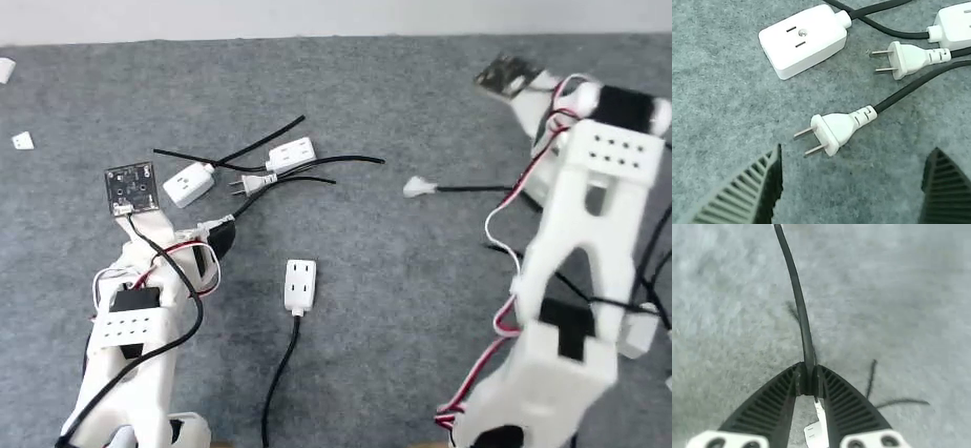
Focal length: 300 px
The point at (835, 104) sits 6.6 in from the camera.
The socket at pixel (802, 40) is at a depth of 6.3 in.
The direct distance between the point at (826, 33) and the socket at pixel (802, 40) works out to 0.5 in.
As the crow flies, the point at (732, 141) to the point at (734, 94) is 1.0 in.
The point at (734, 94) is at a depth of 6.4 in.
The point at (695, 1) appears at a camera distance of 6.8 in.
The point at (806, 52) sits 6.2 in from the camera.
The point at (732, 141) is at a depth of 6.1 in.
